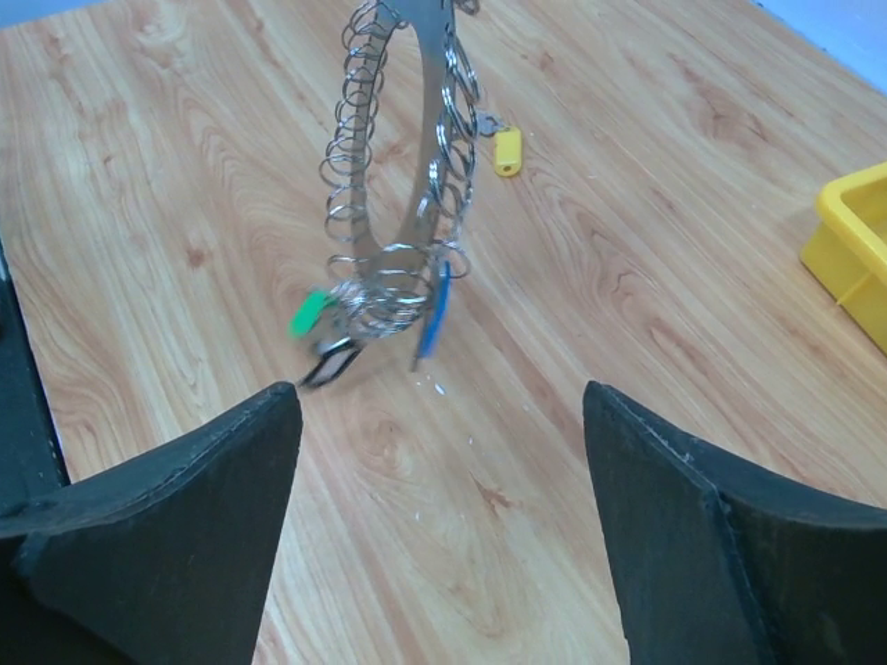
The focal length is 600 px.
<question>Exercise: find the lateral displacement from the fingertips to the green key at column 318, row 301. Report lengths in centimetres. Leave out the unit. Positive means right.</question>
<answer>-7.9</answer>
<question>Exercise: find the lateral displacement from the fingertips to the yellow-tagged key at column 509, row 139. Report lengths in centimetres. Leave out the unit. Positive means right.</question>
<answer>5.6</answer>
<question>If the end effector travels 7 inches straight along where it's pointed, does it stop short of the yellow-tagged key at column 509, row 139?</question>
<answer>yes</answer>
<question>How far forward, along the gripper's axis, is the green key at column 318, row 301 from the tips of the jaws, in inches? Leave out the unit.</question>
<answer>7.3</answer>
